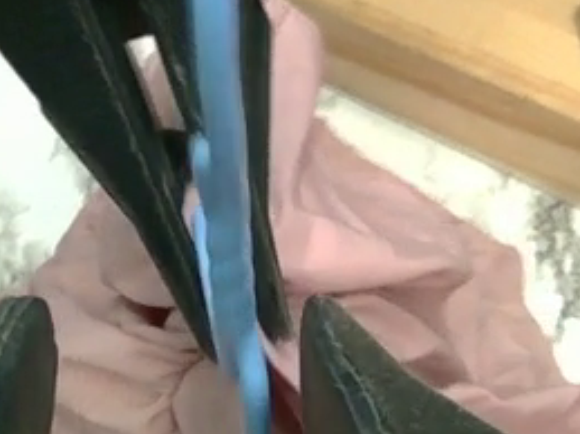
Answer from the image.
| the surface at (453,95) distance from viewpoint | 0.457 m |
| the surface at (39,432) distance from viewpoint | 0.136 m |
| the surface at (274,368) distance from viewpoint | 0.197 m |
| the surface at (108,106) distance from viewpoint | 0.170 m |
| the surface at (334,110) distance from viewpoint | 0.501 m |
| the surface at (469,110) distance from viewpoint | 0.455 m |
